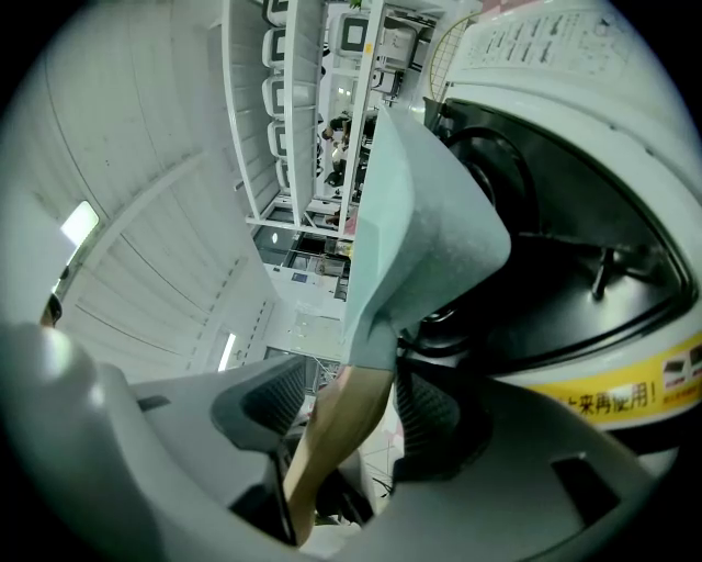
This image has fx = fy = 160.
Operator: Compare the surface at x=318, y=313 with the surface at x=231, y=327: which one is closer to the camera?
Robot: the surface at x=231, y=327
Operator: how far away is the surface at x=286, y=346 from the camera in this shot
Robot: 4.06 meters
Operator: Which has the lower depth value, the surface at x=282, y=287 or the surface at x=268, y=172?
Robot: the surface at x=268, y=172
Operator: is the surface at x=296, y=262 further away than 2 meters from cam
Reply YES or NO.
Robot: YES
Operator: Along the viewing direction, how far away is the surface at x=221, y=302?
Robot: 2.32 meters
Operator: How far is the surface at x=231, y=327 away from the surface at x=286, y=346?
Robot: 1.63 meters
